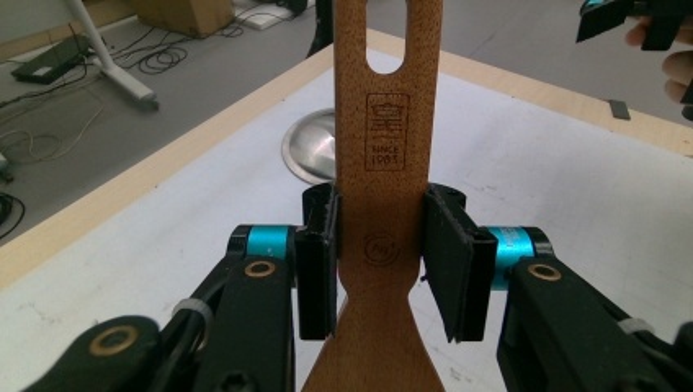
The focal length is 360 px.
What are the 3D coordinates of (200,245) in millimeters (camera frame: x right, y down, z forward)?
(-138, 47, 333)

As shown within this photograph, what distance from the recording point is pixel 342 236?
0.308ft

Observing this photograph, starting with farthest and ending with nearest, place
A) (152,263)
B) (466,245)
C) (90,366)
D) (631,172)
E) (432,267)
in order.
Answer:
(631,172) → (152,263) → (432,267) → (466,245) → (90,366)

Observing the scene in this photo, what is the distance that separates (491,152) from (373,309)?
1.200ft

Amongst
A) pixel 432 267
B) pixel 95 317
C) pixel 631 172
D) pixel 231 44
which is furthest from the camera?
pixel 231 44

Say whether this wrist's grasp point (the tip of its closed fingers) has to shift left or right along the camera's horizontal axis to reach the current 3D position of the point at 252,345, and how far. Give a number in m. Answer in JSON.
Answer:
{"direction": "left", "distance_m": 0.023}

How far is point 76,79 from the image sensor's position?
1.734m

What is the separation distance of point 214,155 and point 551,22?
2.478 meters

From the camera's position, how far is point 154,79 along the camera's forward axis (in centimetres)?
173.4

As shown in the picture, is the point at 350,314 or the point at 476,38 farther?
the point at 476,38

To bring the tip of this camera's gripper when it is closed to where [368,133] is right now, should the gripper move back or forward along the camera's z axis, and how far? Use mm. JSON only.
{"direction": "back", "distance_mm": 27}

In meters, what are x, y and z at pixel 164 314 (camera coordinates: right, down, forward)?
(-0.149, 0.097, 0.289)

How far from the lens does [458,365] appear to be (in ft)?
0.861

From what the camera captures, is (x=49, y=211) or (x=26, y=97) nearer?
(x=49, y=211)

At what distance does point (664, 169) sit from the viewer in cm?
40.2

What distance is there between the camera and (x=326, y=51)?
623 millimetres

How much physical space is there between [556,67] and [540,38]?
338 mm

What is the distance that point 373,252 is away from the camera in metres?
0.097

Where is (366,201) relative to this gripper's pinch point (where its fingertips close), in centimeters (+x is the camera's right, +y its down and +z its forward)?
(-0.4, -0.6, -2.3)

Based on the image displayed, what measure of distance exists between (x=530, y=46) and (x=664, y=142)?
1.784m

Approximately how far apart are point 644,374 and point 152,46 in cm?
239.0

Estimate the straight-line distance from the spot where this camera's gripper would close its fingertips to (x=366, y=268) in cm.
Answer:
2.0

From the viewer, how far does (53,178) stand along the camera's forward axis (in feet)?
4.197

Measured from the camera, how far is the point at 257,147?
426 millimetres

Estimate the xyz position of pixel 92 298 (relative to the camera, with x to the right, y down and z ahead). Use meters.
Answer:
(-0.216, 0.087, 0.298)

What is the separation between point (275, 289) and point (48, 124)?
193.1cm

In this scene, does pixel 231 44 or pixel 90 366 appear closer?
pixel 90 366
